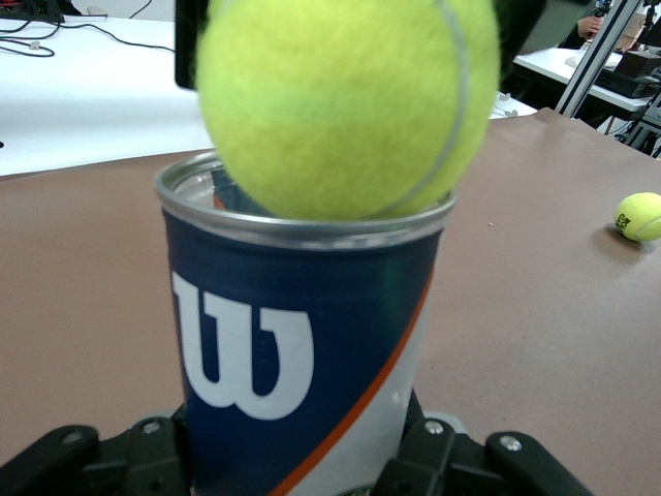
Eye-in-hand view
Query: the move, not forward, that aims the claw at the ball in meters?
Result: right by 0.013 m, then up by 0.095 m
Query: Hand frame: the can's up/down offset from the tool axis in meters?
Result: up by 0.050 m
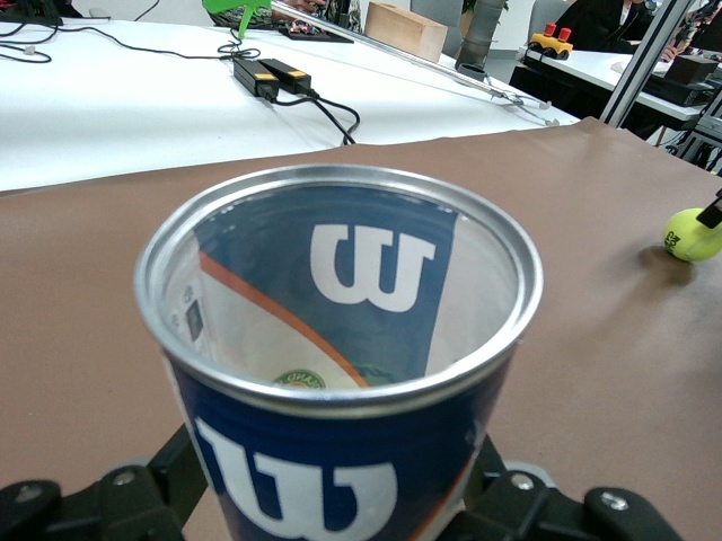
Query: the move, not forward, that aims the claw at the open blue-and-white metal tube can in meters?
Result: right by 0.001 m, then up by 0.029 m
